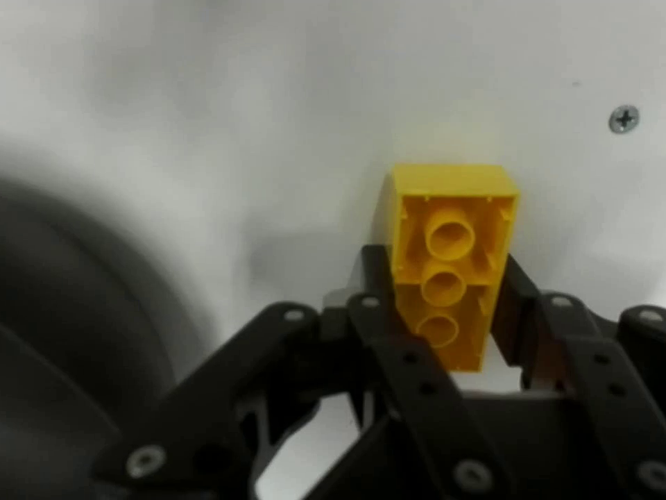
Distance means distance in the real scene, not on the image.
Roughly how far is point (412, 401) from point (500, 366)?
0.368ft

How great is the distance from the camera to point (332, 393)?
123 mm

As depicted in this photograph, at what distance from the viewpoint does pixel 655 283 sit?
163mm

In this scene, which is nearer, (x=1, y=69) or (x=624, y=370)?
(x=624, y=370)

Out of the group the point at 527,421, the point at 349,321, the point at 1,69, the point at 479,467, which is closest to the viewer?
the point at 479,467

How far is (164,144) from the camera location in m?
0.15

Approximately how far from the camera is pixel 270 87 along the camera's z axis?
14.3 cm

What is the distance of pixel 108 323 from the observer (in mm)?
124

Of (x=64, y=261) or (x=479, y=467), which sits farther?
(x=64, y=261)

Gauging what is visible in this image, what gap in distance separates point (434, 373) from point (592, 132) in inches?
3.66

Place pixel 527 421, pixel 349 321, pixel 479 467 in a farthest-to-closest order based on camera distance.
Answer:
pixel 349 321, pixel 527 421, pixel 479 467

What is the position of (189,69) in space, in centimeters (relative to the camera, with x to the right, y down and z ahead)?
(-4.0, -5.0, 14.2)

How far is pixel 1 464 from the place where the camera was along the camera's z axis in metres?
0.21

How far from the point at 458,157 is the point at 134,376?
105mm

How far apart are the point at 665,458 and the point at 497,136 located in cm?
9.7

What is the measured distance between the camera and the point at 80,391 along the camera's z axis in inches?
4.34

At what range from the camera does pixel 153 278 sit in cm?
17.8

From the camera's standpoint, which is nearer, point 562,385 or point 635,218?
point 562,385

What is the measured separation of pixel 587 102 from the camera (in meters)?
0.14

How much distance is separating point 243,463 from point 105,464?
0.069ft

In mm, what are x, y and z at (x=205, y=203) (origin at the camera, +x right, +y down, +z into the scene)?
(-40, -15, 162)

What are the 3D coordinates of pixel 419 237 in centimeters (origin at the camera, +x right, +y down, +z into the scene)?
(2.5, -0.3, 14.4)

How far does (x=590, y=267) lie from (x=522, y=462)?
0.10 meters
